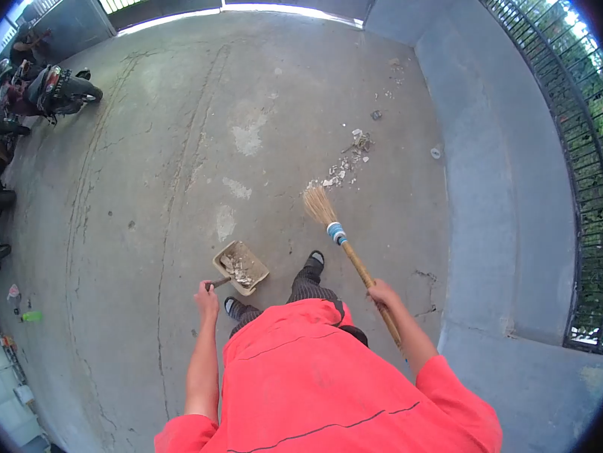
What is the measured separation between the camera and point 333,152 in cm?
146.3

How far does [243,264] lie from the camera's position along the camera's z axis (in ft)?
4.257

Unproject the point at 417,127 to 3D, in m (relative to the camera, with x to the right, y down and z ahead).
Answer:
(0.952, -0.798, 1.596)

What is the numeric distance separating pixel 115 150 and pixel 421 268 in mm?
2434

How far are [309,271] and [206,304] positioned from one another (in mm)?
782

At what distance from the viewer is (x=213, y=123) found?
1.392 meters

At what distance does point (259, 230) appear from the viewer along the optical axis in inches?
53.59

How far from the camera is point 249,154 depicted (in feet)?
4.580

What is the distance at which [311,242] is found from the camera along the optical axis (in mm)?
1401

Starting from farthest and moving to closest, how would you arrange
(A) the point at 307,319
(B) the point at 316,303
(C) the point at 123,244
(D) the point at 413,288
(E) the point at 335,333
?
(D) the point at 413,288 → (C) the point at 123,244 → (B) the point at 316,303 → (A) the point at 307,319 → (E) the point at 335,333

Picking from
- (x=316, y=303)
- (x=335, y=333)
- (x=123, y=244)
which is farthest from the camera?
(x=123, y=244)

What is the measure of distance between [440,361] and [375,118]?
5.442 ft

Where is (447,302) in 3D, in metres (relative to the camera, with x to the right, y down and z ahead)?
(1.073, 0.545, 1.380)

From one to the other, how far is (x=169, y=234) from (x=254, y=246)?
557 millimetres

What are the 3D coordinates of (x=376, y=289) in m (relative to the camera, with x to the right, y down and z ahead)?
(0.207, 0.172, 0.599)

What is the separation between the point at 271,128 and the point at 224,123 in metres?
0.328

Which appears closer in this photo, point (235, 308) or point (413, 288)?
point (235, 308)

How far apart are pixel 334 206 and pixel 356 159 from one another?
370mm

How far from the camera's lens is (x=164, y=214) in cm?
127.9

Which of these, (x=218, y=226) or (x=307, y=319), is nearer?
(x=307, y=319)

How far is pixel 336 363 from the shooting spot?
0.291 m

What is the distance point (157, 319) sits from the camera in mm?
1215

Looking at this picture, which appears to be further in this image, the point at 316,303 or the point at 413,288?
the point at 413,288
